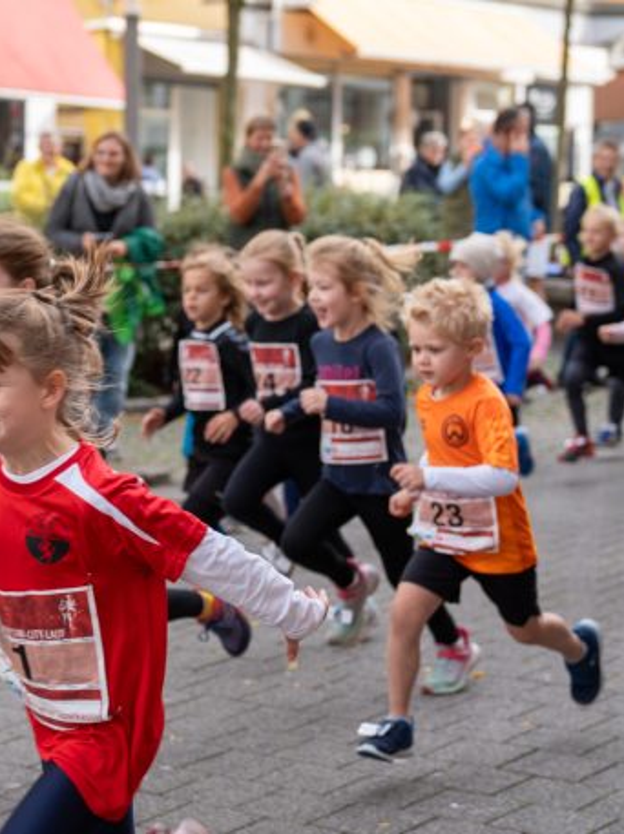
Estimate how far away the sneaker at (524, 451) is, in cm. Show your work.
Edge pixels: (520, 425), (526, 477)
Actual span across the line of sight ≈ 28.9 cm
Span in the image = √((526 - 520)² + (477 - 425)²) = 52 px
Focal length ≈ 1830 px
Distance = focal length × actual span / span in the image = 1830 × 28.9 / 52 = 1017.1 cm
